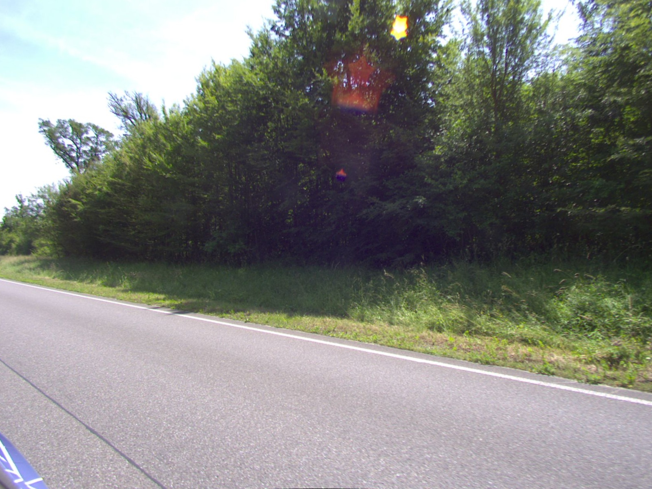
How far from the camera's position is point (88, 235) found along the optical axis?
111ft

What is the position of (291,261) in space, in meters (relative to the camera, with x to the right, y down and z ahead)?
(-1.53, 0.75, 17.88)

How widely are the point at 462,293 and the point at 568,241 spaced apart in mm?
4064

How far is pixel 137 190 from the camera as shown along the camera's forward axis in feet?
93.8

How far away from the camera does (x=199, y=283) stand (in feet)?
52.6

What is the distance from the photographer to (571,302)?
8.13 meters

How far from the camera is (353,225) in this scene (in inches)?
675

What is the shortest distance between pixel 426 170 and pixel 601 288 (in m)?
5.56

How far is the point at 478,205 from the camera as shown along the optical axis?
11.6m

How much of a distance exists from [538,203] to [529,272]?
7.72 ft

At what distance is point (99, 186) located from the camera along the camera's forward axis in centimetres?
2981

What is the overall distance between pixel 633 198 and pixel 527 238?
9.08 feet

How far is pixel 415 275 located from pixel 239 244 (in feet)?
40.8

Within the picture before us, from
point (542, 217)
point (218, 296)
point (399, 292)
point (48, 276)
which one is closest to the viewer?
point (399, 292)

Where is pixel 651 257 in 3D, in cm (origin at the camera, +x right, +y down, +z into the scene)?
(761, 29, 956)

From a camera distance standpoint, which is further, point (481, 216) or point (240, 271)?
point (240, 271)

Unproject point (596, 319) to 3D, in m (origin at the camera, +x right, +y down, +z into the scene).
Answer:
(4.76, 1.28, 7.20)

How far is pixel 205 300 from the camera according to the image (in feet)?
44.0

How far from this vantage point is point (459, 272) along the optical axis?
10.5m

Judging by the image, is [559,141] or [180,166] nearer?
[559,141]

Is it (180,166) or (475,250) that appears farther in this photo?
(180,166)

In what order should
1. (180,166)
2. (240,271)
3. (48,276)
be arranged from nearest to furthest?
(240,271), (180,166), (48,276)

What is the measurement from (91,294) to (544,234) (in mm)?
15325
